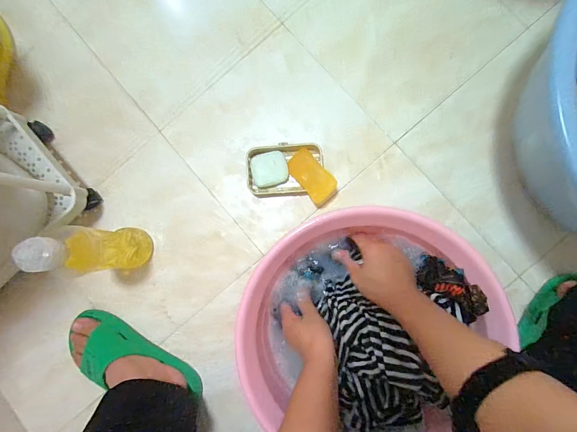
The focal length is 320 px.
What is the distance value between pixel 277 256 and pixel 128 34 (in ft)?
1.705

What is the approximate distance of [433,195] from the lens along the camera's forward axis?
551 millimetres

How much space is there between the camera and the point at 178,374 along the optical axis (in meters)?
0.532

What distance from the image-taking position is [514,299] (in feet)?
1.803

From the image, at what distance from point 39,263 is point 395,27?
2.054 feet

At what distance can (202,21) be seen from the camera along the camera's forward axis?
60.2 cm

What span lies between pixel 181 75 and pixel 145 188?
22.0 cm

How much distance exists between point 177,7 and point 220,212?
0.397 meters

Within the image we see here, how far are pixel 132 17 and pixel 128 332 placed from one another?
583 mm

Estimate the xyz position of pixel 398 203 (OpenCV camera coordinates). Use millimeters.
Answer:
(186, -21, 561)

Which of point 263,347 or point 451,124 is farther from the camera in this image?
point 451,124

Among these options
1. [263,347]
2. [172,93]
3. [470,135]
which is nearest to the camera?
[263,347]

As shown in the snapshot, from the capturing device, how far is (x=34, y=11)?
24.35 inches

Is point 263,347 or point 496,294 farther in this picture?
point 263,347

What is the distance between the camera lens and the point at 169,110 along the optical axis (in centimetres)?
59.2

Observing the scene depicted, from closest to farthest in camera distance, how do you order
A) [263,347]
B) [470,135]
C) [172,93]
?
[263,347]
[470,135]
[172,93]

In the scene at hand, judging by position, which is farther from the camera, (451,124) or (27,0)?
(27,0)

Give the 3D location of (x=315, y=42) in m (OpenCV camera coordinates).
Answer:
(0.048, -0.310, 0.581)

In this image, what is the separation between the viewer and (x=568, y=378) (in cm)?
43.5

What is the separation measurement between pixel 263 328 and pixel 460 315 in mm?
272

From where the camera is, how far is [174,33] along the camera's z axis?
1.975 feet

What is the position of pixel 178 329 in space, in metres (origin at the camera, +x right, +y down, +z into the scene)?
(-0.195, 0.202, 0.570)

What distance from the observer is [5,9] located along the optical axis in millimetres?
625
